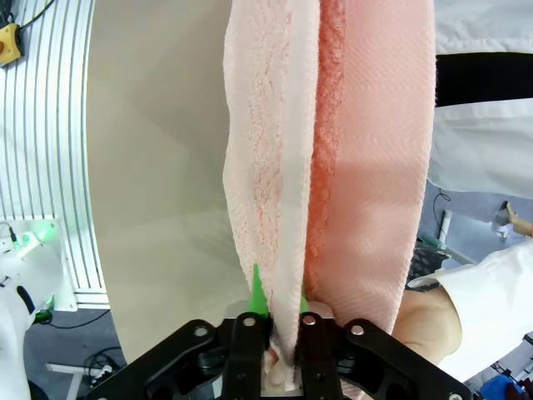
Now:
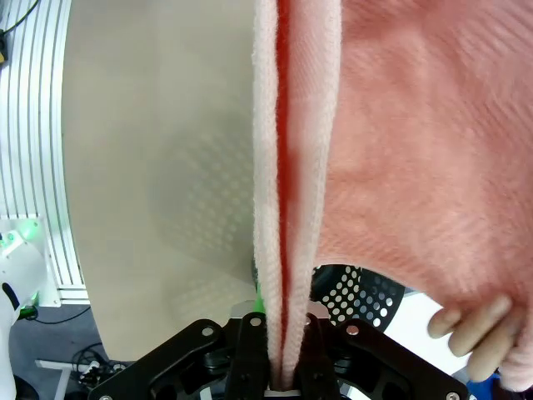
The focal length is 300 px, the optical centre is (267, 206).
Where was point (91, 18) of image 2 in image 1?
[114, 14]
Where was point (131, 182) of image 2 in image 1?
[156, 183]
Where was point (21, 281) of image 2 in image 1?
[36, 284]
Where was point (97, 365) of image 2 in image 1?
[110, 369]
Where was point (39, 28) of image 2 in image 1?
[57, 26]
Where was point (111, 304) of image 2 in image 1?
[131, 309]
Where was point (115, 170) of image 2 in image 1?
[139, 170]
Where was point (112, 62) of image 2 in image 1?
[137, 59]
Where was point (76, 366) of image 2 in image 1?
[88, 370]
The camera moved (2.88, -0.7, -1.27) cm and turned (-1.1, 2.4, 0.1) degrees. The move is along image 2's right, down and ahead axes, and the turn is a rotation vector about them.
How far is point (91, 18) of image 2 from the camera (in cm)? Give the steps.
Same point in image 1: (114, 14)
Lens distortion: too large to triangulate
Depth: about 36.5 cm
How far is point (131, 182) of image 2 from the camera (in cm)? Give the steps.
Same point in image 1: (156, 183)
Lens distortion: too large to triangulate
Depth: about 47.0 cm
